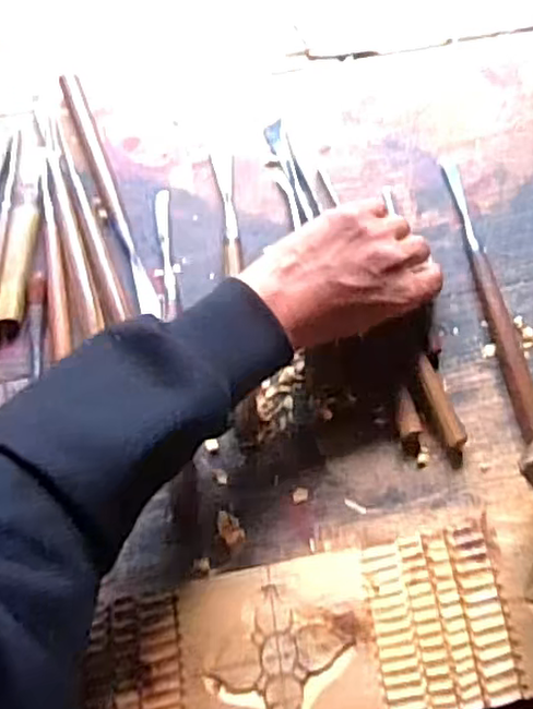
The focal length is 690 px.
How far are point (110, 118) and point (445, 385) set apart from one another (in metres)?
0.380

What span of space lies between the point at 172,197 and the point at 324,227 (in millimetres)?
192

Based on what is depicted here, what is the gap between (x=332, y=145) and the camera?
0.594 m

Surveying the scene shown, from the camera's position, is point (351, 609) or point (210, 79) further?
point (210, 79)

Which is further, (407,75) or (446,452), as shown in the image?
(407,75)

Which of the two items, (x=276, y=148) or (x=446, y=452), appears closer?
(x=446, y=452)

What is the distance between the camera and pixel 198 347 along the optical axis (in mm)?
413

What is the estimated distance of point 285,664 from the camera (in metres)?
0.461

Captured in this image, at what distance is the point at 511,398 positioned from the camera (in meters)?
0.509

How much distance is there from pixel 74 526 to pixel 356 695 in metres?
0.202

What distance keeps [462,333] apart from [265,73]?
312 millimetres

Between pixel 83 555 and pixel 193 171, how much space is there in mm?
344

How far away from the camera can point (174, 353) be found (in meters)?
0.410

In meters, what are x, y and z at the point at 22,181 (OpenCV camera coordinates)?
(-0.208, -0.153, 0.611)

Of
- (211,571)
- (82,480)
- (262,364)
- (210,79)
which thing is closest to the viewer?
(82,480)

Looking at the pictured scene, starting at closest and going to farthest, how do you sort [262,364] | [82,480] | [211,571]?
[82,480] → [262,364] → [211,571]

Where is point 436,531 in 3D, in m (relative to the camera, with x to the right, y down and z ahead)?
(0.113, 0.111, 0.474)

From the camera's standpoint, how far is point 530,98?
584 millimetres

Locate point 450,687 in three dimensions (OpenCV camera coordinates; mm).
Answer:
(112, 191, 449)

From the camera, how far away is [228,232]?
57.3 centimetres

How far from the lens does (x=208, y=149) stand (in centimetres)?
61.3

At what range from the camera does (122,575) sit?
0.518 metres

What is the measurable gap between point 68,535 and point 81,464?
3.2 cm
